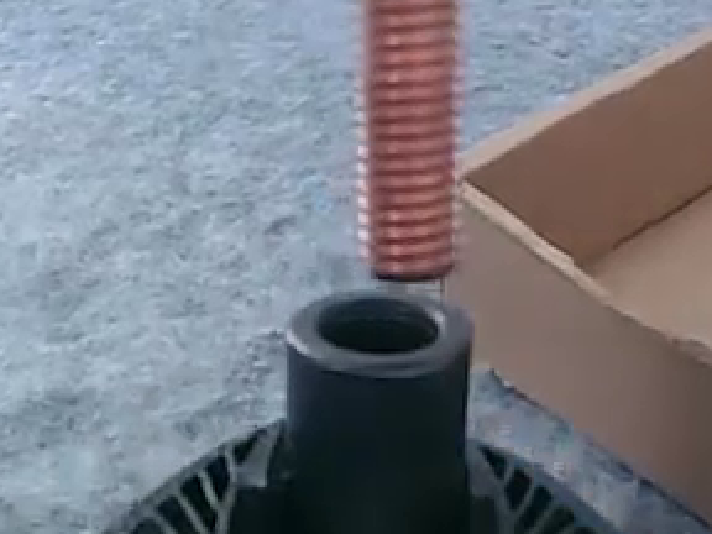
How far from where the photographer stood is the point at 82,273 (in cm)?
28.0

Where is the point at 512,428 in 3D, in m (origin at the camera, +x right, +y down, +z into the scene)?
(0.030, 0.031, 0.213)

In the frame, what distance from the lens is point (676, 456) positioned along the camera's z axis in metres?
0.181

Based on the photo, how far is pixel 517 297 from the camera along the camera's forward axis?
0.648 ft

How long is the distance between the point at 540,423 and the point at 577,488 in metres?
0.019

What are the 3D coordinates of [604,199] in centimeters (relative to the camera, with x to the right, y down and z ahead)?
(5.4, -1.5, 24.0)

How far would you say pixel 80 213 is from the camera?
306 millimetres

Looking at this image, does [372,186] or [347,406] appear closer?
[372,186]

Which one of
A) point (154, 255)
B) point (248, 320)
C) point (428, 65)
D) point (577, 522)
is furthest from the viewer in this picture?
point (154, 255)

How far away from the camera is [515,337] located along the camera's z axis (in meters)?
0.205

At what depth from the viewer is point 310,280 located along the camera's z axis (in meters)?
0.266

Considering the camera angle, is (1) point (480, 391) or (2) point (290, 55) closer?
(1) point (480, 391)

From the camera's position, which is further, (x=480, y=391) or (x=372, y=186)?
(x=480, y=391)

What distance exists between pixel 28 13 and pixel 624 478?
1.083 feet

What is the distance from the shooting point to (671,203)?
0.257 meters

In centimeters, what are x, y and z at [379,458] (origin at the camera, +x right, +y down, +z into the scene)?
(0.2, 1.9, 11.1)

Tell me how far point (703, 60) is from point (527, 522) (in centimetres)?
16.5

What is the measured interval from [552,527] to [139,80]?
29.6 cm

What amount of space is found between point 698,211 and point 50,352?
0.153 m

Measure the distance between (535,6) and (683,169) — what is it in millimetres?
153

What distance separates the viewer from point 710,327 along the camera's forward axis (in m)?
0.227

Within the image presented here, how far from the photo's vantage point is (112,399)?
9.36 inches

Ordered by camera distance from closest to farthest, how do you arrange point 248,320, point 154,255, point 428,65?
point 428,65 → point 248,320 → point 154,255
